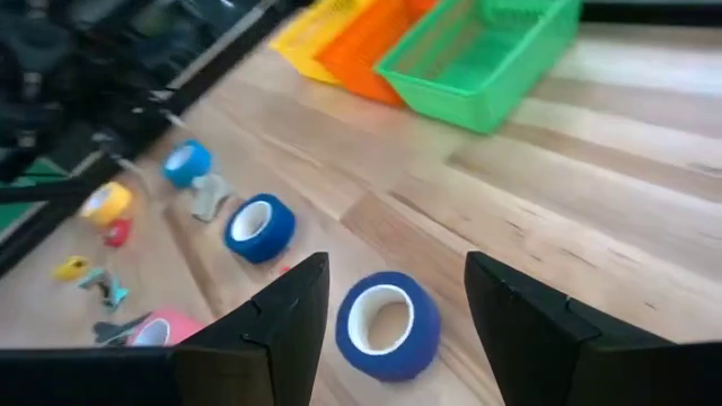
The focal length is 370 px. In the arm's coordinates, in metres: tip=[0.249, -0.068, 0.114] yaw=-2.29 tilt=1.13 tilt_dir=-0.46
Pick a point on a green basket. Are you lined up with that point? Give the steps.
Green basket: at (467, 62)
Going straight down, the gripper lands at: (501, 374)
Error right in the picture ≈ 0.034 m (measured parallel to the ground, though from here the point appears left of the landing spot)
Error up in the picture ≈ 0.280 m
Picture right, in the arm's axes = (cos(yaw), sin(yaw)) = (cos(-2.29), sin(-2.29)) = (-0.659, -0.752)
Picture up, in the arm's axes = (-sin(yaw), cos(yaw)) = (0.752, -0.659)
Move = error right × picture right + error up × picture up = 0.034 × (-0.659, -0.752) + 0.280 × (0.752, -0.659) = (0.188, -0.210) m
Target = tip + move = (0.249, -0.068) + (0.188, -0.210) = (0.437, -0.278) m
Distance to move = √(0.188² + (-0.210)²) = 0.282 m
Lined up (within 0.02 m)? 0.282 ≥ 0.02, so no
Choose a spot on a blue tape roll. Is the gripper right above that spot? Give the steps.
Blue tape roll: at (397, 362)
Going straight down, the gripper lands at: (501, 374)
Error right in the picture ≈ -0.049 m
Error up in the picture ≈ 0.006 m
Picture right, in the arm's axes = (cos(yaw), sin(yaw)) = (cos(-2.29), sin(-2.29)) = (-0.659, -0.752)
Picture up, in the arm's axes = (-sin(yaw), cos(yaw)) = (0.752, -0.659)
Move = error right × picture right + error up × picture up = -0.049 × (-0.659, -0.752) + 0.006 × (0.752, -0.659) = (0.037, 0.033) m
Target = tip + move = (0.249, -0.068) + (0.037, 0.033) = (0.286, -0.035) m
Distance to move = √(0.037² + 0.033²) = 0.050 m
Lined up (within 0.02 m)? 0.050 ≥ 0.02, so no
